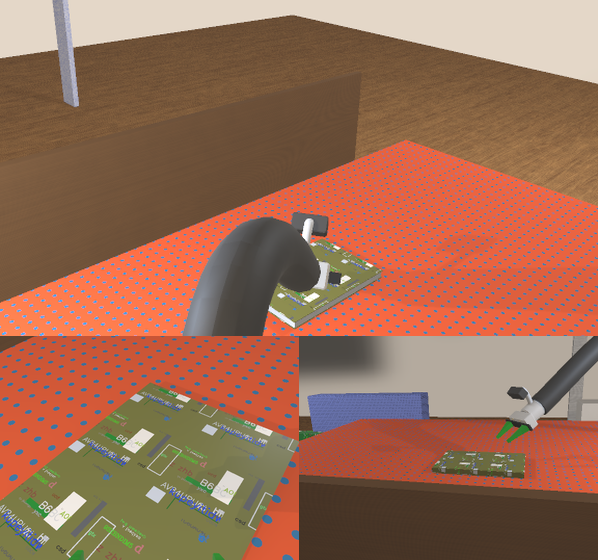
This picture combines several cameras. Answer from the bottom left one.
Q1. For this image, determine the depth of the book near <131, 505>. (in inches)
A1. 7.2

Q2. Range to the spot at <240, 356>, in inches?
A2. 13.8

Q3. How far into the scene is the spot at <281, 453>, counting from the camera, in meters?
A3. 0.213

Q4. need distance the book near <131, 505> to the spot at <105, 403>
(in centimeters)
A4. 14.4

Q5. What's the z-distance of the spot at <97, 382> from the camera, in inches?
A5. 12.5

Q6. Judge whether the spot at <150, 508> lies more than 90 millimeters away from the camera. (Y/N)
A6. Y

